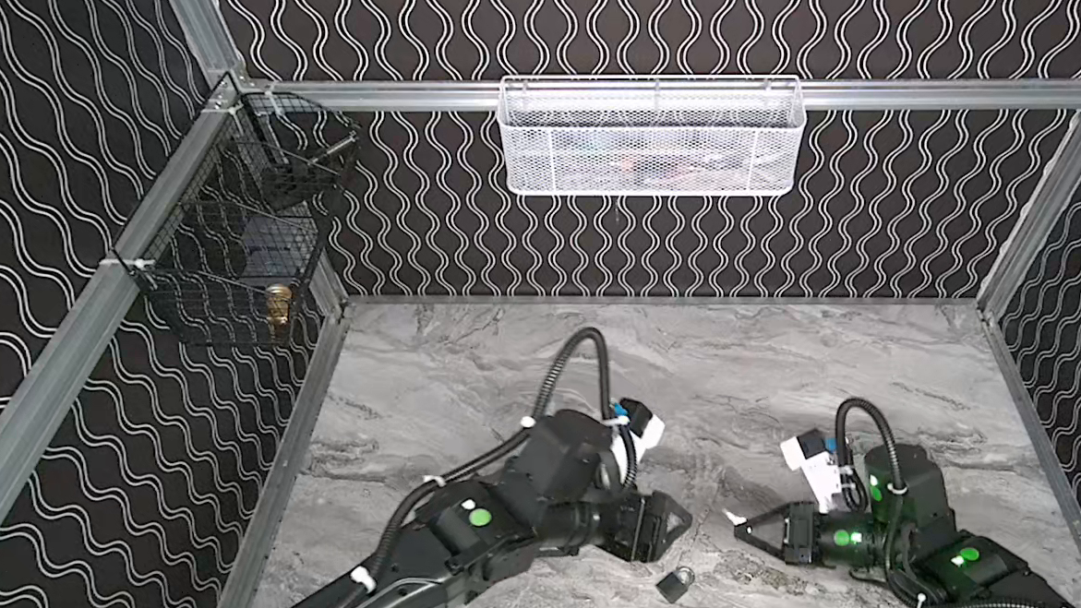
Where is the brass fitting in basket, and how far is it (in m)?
(278, 294), 0.826 m
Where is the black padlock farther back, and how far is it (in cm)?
(673, 586), 89.5 cm
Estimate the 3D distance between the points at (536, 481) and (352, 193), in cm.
74.9
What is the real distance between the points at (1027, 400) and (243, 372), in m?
1.230
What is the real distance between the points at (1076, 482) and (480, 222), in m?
1.012
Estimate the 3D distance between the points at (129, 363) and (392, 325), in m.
0.486
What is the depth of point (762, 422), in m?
1.060
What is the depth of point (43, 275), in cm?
63.3
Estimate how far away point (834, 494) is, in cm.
73.6
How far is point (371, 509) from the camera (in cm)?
97.0
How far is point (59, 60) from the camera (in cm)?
65.6
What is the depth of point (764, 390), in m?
1.104
